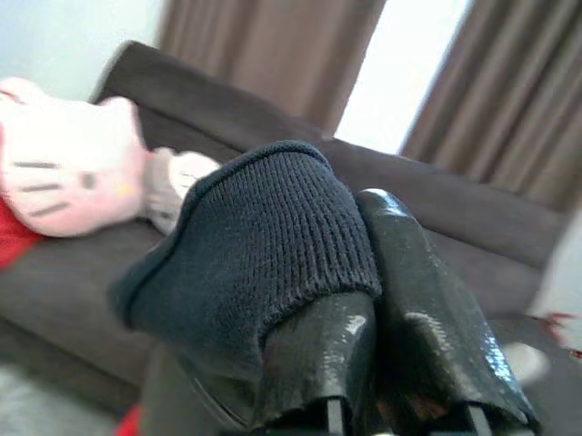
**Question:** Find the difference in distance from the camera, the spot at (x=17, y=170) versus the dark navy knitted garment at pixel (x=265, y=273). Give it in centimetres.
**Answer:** About 67.6 cm.

